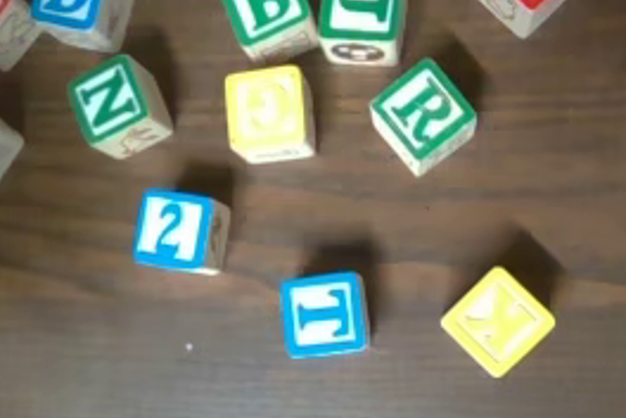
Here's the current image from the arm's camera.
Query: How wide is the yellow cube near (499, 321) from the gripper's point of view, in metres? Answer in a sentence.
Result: The real width of the yellow cube near (499, 321) is roughly 0.031 metres.
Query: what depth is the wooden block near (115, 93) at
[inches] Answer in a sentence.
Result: The wooden block near (115, 93) has a depth from the camera of 12.4 inches.
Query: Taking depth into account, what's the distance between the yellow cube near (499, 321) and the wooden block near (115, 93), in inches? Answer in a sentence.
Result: The distance of the yellow cube near (499, 321) from the wooden block near (115, 93) is about 7.0 inches.
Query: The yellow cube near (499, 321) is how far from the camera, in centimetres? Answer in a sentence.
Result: Along the camera's viewing axis, the yellow cube near (499, 321) is 28.3 centimetres out.
